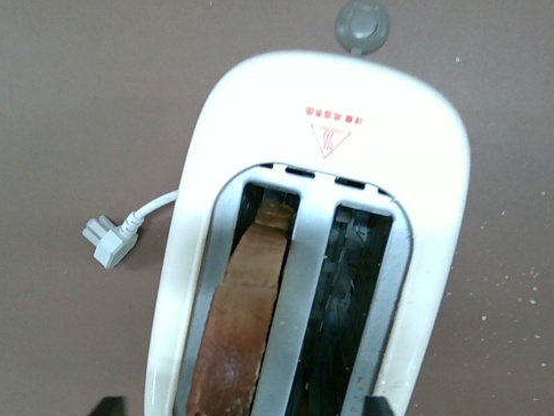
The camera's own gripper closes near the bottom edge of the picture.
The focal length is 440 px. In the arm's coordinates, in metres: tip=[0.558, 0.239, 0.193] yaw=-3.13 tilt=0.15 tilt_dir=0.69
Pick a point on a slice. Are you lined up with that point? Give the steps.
Slice: pixel (246, 305)
Where the gripper would land: (245, 409)
Gap right in the picture ≈ 0.004 m
Gap up in the picture ≈ 0.046 m
Picture right, in the arm's axes = (cos(yaw), sin(yaw)) = (cos(-3.13), sin(-3.13)) = (-1.000, -0.012)
Picture up, in the arm's axes = (-sin(yaw), cos(yaw)) = (0.012, -1.000)
Move = gap right × picture right + gap up × picture up = 0.004 × (-1.000, -0.012) + 0.046 × (0.012, -1.000) = (-0.003, -0.046) m
Target = tip + move = (0.558, 0.239) + (-0.003, -0.046) = (0.555, 0.193) m
Distance to move = √((-0.003)² + (-0.046)²) = 0.046 m
Lined up (within 0.02 m)? 0.046 ≥ 0.02, so no
